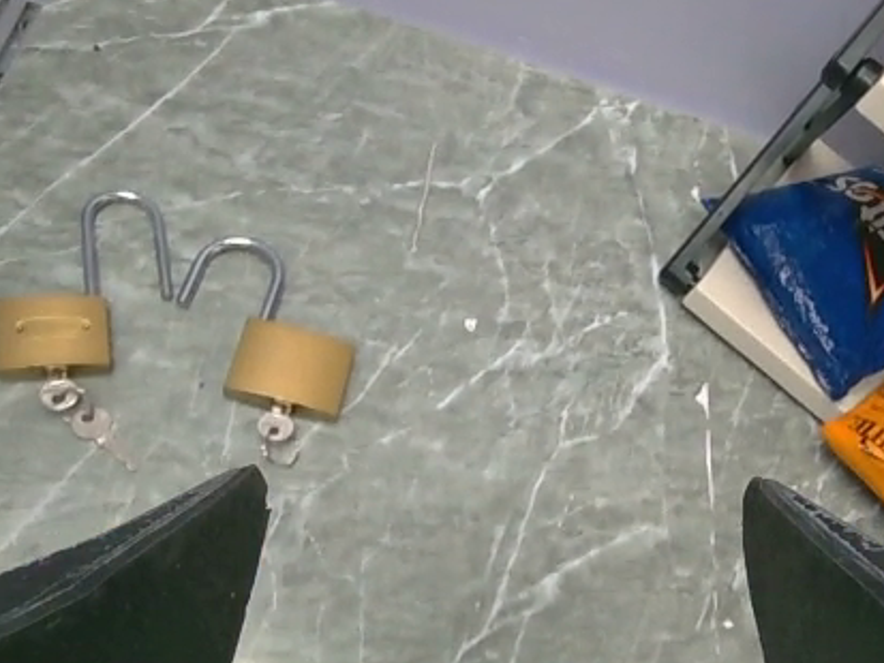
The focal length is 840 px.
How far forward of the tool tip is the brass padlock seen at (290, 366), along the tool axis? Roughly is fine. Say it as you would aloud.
Twenty-four centimetres
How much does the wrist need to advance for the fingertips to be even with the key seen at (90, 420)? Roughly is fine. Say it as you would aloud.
Twenty centimetres
